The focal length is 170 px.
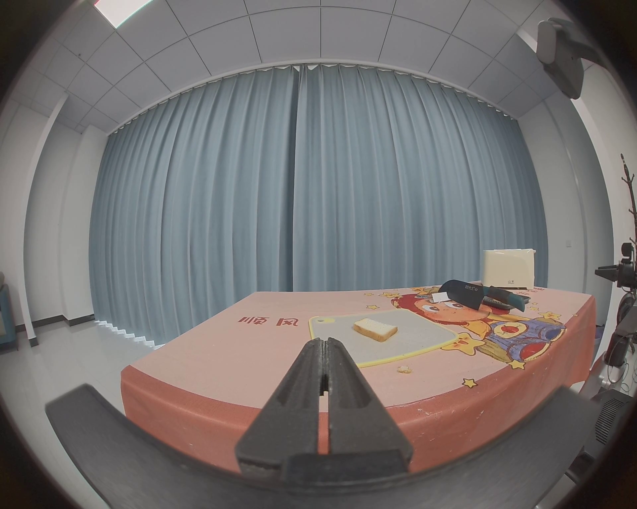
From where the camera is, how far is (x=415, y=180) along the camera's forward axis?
46.52 inches

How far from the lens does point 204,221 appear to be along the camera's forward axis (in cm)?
121.9

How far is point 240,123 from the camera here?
1187 mm

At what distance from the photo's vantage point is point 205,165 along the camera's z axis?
3.993ft

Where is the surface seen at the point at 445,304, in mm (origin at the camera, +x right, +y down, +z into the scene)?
(375, 145, 424)

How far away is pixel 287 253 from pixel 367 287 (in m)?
0.610

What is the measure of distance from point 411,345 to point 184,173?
73.80 inches

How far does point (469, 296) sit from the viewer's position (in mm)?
369

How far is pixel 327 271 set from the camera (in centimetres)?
118.9

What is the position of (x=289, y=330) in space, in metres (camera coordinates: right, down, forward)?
(-0.057, 0.154, 0.328)

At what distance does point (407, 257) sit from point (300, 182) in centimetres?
94.3

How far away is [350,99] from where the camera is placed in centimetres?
119.9

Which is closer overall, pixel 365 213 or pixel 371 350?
pixel 371 350

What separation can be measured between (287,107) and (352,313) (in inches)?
64.16

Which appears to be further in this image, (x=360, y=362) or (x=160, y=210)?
(x=160, y=210)

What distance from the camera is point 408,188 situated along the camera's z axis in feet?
3.883

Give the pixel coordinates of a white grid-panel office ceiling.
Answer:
(319, 32)

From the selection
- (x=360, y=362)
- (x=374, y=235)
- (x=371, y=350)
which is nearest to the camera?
(x=360, y=362)
